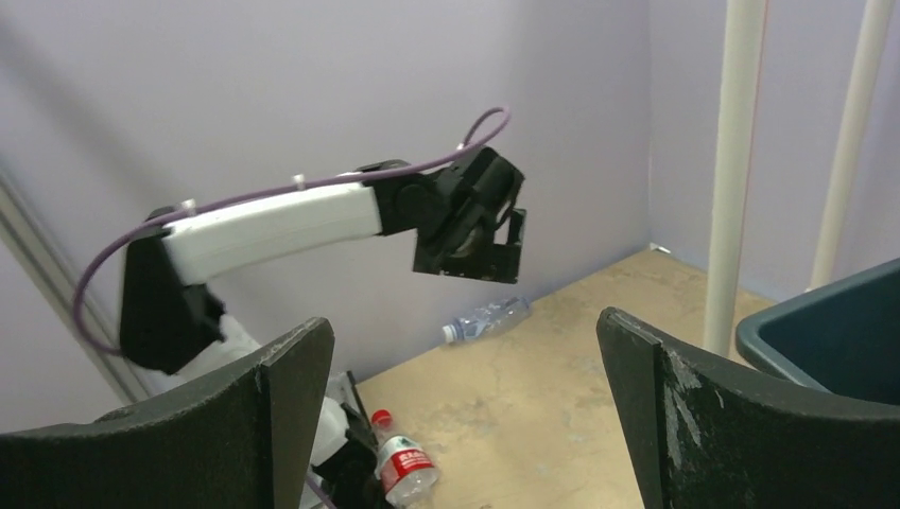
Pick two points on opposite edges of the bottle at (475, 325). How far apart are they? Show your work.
Actual size ≈ 17.2 cm
Edges: (445, 338), (529, 305)
Size in the image = √((529 - 445)² + (338 - 305)²) = 90 px
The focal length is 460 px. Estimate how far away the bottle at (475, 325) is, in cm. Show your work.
Distance = focal length × actual size / size in the image = 460 × 17.2 / 90 = 87.9 cm
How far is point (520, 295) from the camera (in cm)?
91.5
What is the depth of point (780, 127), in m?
0.68
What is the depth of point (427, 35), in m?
0.69
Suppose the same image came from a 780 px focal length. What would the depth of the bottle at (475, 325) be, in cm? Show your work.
Distance = focal length × actual size / size in the image = 780 × 17.2 / 90 = 149.1 cm
